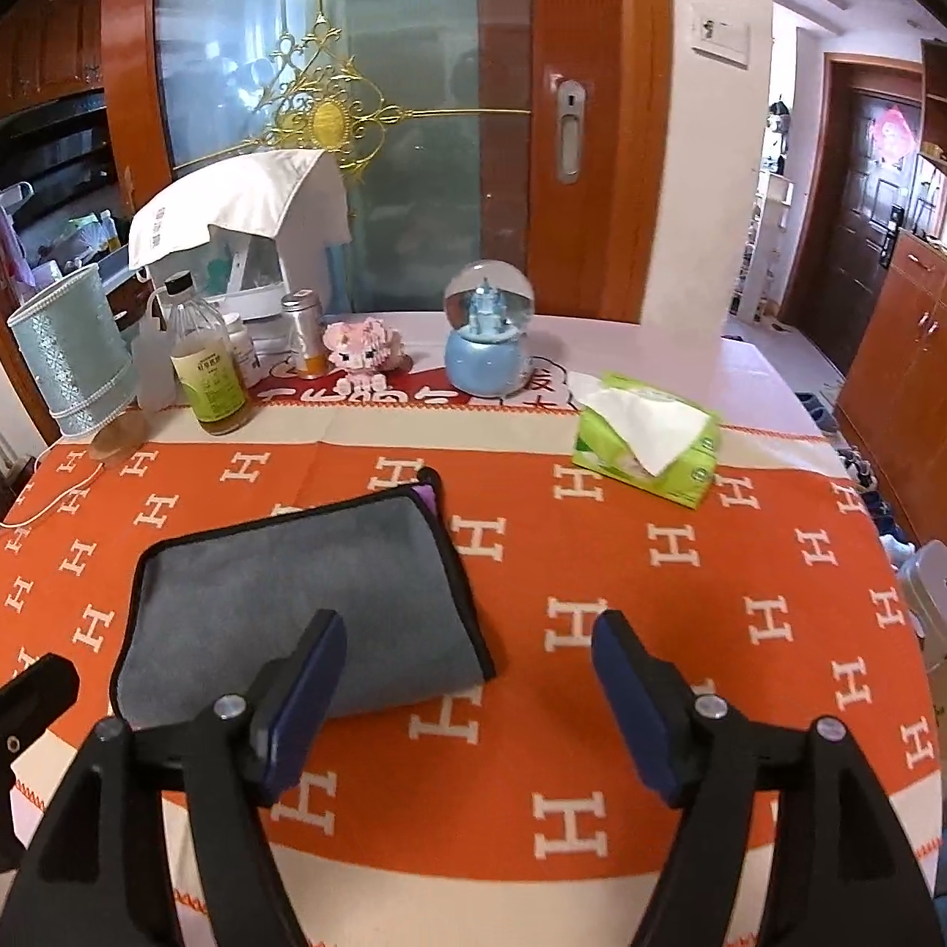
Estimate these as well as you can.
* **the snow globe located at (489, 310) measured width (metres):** 0.085
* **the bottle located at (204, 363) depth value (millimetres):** 408
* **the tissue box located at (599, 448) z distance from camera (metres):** 0.398
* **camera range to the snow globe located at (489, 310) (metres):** 0.455
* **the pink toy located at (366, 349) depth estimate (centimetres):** 49.5
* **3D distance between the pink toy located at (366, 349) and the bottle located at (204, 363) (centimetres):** 19.0
